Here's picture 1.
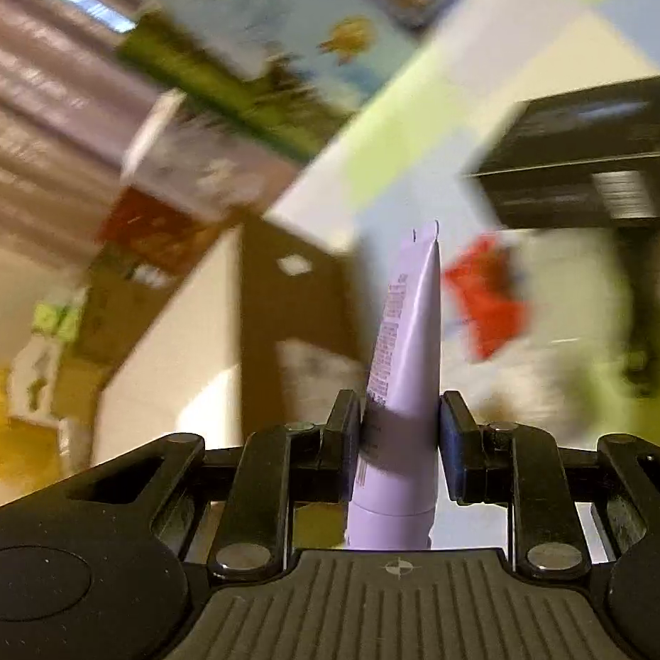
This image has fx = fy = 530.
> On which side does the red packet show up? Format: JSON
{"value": "right"}
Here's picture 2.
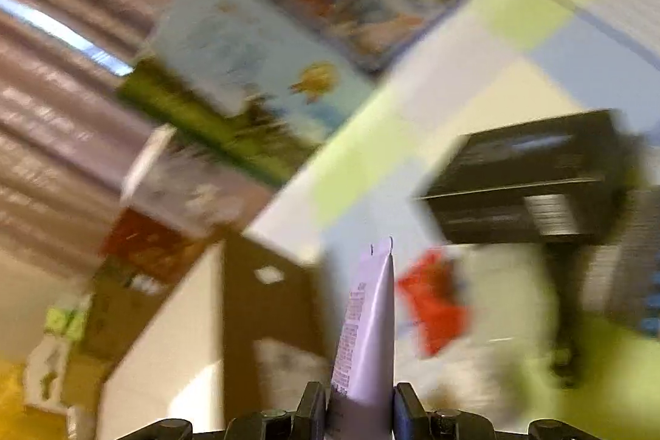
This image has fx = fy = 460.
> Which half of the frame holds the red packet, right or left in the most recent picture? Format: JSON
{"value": "right"}
